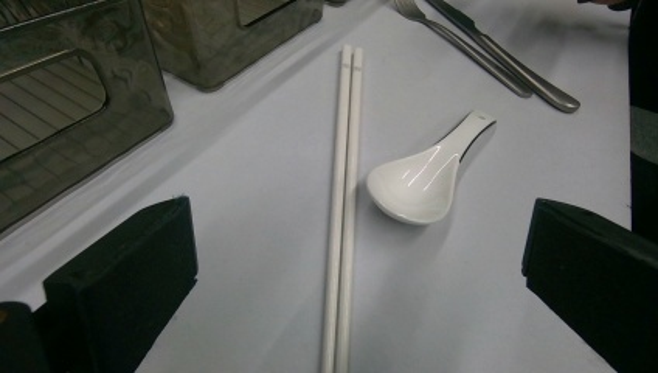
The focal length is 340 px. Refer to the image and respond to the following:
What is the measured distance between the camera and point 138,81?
0.174 metres

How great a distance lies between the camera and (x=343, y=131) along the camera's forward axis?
218mm

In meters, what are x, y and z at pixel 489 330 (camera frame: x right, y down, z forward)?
(0.071, 0.064, 0.148)

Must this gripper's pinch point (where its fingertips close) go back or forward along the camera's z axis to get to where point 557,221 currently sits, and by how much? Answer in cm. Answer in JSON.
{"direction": "back", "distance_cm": 3.9}

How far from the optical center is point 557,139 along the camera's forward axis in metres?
0.234

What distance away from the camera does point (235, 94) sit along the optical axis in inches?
9.16

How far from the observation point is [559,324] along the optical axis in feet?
0.502

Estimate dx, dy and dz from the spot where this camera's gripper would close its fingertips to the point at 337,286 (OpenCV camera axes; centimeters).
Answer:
(-0.6, 3.9, 4.2)

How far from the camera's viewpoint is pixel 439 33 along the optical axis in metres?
0.313

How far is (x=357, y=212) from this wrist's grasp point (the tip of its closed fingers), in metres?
0.068

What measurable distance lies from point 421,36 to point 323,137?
16.6cm

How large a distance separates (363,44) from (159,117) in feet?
0.588

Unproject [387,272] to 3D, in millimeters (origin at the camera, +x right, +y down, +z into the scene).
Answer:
(28, 41, 161)

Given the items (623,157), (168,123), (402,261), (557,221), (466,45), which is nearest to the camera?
(557,221)

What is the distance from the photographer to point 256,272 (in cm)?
15.5

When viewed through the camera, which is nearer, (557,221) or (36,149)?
(557,221)

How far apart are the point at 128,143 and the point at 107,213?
42 mm

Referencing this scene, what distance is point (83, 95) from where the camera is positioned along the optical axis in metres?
0.212

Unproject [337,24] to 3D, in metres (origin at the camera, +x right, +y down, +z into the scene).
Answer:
(0.008, -0.149, 0.308)

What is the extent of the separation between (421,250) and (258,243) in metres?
0.081

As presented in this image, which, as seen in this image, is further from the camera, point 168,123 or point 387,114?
point 387,114

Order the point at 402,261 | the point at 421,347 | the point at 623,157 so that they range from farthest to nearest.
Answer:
the point at 623,157
the point at 402,261
the point at 421,347

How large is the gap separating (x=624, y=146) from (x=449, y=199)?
0.525 ft

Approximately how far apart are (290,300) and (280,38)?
0.205 meters

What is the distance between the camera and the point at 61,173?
16.3cm

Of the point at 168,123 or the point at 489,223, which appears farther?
the point at 168,123

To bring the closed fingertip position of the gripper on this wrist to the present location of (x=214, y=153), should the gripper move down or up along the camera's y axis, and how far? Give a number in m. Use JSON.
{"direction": "up", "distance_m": 0.027}
